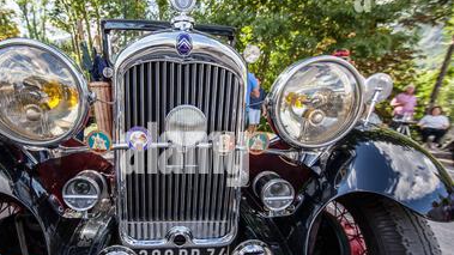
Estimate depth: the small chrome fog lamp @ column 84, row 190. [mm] 1075 millimetres
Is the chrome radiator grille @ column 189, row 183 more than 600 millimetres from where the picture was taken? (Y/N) Y
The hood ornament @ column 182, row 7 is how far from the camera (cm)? 113.6 centimetres
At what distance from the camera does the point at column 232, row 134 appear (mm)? 1055 millimetres
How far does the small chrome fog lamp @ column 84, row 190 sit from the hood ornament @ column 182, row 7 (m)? 0.649 metres
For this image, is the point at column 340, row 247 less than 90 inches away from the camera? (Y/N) Y
